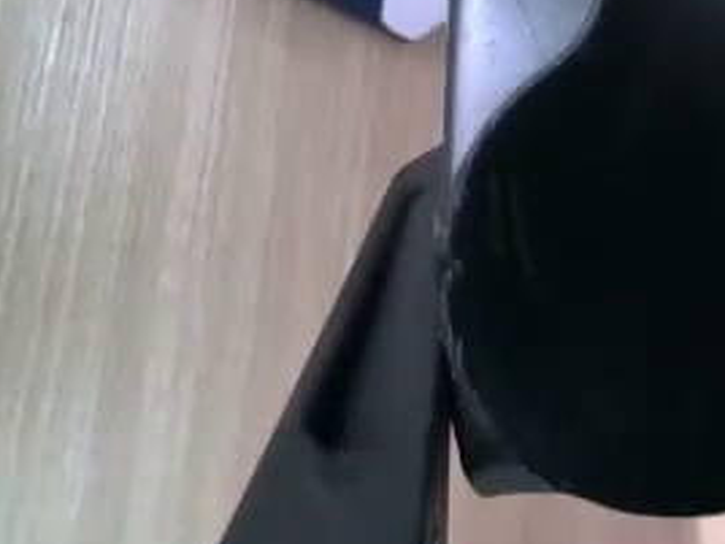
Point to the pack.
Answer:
(680,255)

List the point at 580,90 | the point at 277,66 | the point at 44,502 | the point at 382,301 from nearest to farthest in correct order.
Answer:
the point at 580,90
the point at 382,301
the point at 44,502
the point at 277,66

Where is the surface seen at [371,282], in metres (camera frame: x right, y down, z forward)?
(0.001, 0.001, 0.102)

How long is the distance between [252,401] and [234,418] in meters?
0.010

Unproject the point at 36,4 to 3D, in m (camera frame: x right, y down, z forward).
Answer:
(-0.117, -0.099, 0.341)

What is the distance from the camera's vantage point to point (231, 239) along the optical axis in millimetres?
370

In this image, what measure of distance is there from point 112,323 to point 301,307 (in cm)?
7.9

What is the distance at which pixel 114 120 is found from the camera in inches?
13.78

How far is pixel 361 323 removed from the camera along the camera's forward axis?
0.097m

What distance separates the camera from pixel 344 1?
41.8 centimetres

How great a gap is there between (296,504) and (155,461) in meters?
0.270

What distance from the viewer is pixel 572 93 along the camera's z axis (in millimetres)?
63

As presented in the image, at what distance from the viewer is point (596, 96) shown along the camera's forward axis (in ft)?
0.205

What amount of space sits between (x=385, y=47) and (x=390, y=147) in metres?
0.053

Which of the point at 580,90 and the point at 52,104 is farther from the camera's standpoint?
the point at 52,104

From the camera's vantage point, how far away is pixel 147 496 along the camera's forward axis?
1.090ft

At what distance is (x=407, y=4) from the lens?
0.416m
